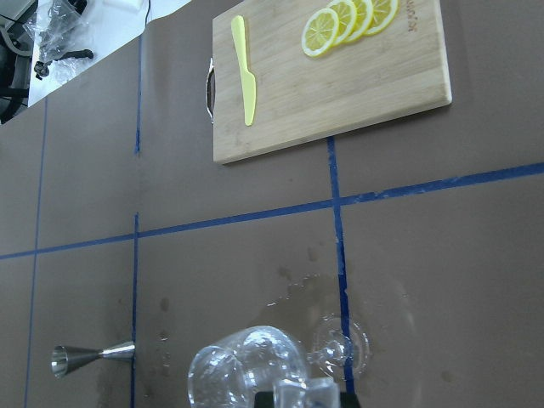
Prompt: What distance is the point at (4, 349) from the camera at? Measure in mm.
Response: 984mm.

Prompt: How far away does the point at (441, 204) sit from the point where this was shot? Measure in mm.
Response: 398mm.

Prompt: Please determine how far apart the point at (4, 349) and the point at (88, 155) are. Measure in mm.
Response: 565mm.

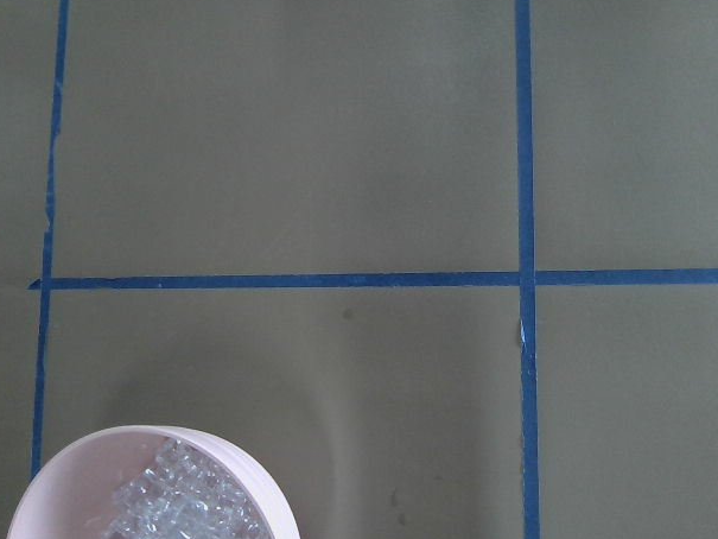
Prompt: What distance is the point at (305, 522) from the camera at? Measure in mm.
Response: 409mm.

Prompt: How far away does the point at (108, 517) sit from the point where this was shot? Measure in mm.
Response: 413mm.

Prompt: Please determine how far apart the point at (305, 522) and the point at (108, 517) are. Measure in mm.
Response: 147mm.

